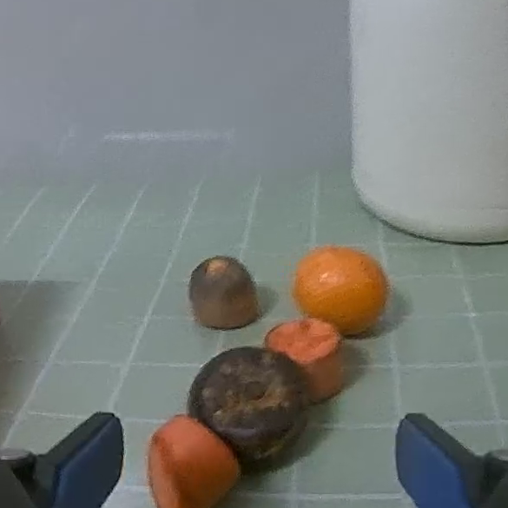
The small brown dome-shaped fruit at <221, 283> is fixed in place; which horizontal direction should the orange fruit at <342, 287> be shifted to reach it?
Left.
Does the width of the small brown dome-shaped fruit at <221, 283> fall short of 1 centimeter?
No.
